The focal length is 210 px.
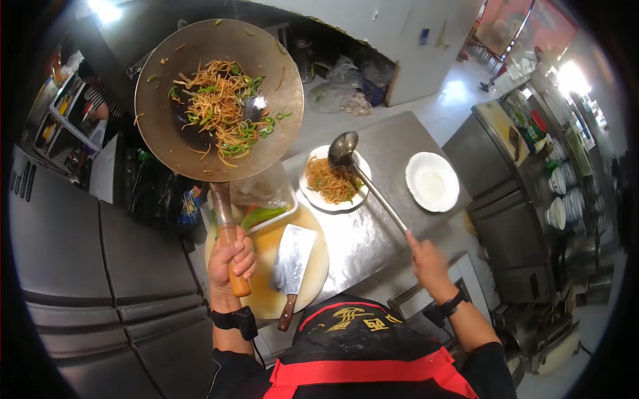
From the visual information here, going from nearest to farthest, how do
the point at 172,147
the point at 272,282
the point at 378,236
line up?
1. the point at 172,147
2. the point at 272,282
3. the point at 378,236

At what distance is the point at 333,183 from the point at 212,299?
474mm

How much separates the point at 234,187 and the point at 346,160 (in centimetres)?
32.8

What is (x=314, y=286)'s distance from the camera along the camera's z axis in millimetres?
581

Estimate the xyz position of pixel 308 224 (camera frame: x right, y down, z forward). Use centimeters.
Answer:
(-4.2, 6.9, 62.8)

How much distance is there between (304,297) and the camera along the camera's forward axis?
566mm

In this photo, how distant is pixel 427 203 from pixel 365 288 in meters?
0.955

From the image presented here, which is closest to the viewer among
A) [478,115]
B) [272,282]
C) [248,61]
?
[248,61]

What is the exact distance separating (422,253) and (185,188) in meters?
1.479

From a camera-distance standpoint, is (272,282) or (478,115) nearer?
(272,282)

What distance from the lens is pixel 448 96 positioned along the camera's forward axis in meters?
2.256

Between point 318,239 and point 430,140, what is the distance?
64.9cm

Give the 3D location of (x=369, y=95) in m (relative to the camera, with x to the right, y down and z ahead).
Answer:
(0.479, -1.075, 1.821)

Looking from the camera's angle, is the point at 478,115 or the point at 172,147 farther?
the point at 478,115

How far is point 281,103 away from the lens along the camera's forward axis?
48.6 cm

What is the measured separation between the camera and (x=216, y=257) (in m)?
0.299

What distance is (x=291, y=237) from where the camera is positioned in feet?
2.030

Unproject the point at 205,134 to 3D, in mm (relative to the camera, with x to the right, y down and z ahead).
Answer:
(-289, -169, 426)

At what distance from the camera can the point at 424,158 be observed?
0.706 m

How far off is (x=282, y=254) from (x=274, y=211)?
0.133 m

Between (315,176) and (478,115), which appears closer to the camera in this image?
(315,176)

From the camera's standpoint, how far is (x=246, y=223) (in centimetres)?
56.9

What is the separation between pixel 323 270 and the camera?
59.9 cm
